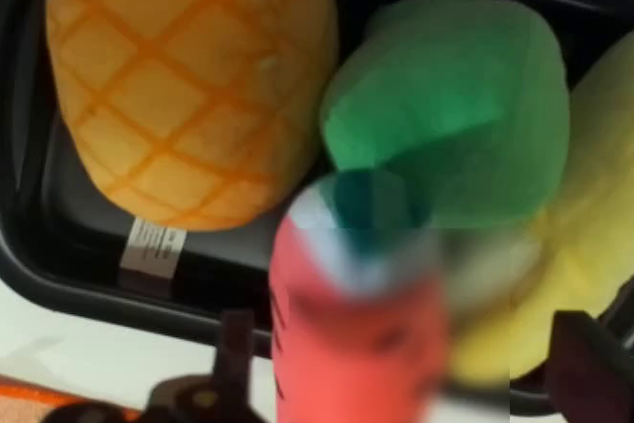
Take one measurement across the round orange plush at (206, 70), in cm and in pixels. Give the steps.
Physical size: about 7.7 cm
Endpoints: (54, 70), (332, 70)
Apparent size = 332 - 54 = 278 px
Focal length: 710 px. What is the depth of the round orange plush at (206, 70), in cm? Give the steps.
Depth = focal length * physical size / apparent size = 710 * 7.7 / 278 = 19.7 cm
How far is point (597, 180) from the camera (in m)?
0.200
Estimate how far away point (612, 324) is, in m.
0.251
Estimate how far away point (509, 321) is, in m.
0.220
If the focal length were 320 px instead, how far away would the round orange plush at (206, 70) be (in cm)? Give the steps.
Depth = focal length * physical size / apparent size = 320 * 7.7 / 278 = 8.9 cm
